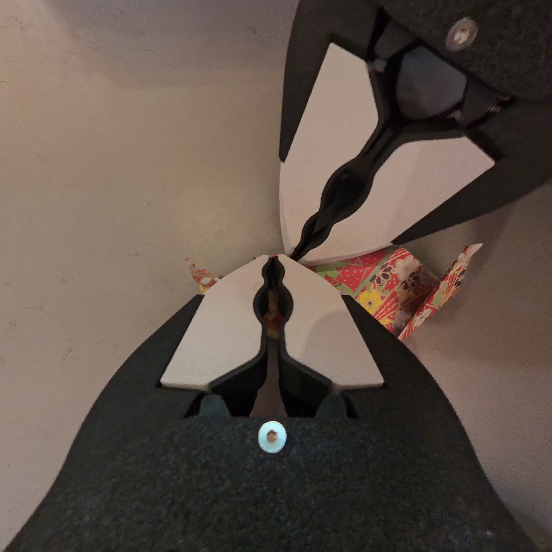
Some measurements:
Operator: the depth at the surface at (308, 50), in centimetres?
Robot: 7.5 cm
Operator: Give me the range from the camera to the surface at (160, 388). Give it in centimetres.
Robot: 6.2 cm
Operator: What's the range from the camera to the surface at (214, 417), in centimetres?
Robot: 5.2 cm
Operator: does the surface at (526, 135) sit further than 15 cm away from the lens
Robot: Nope
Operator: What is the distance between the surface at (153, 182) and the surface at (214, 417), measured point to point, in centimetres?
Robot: 15.0 cm
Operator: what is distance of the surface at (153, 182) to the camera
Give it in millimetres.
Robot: 150 mm
